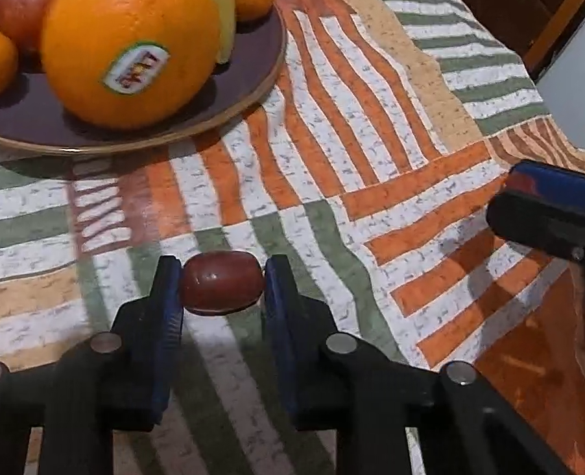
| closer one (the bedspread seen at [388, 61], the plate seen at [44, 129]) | The plate. |
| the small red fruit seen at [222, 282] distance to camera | 11.5 centimeters. |
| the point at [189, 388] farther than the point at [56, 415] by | 5.8 centimeters. |
